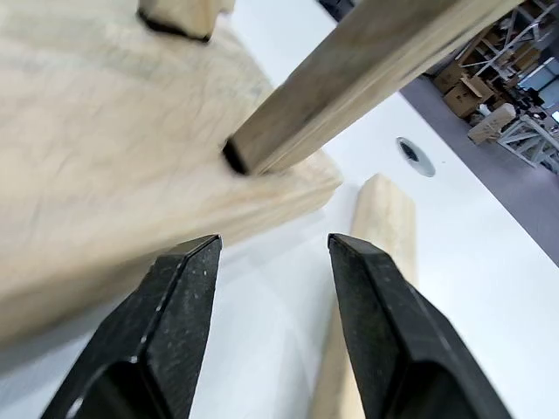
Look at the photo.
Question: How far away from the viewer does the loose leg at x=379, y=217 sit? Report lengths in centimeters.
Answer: 16.6

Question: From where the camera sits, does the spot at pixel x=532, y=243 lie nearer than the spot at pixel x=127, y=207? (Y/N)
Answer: N.

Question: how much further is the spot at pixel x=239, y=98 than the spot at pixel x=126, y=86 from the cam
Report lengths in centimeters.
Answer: 3.9

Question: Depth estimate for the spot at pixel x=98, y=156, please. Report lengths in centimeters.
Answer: 8.5

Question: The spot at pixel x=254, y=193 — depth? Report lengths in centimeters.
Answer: 11.5

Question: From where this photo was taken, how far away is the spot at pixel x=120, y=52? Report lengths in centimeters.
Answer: 11.5

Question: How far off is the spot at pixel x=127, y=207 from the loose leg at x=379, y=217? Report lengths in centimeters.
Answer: 13.9

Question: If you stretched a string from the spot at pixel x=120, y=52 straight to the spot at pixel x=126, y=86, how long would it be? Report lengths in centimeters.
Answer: 2.2

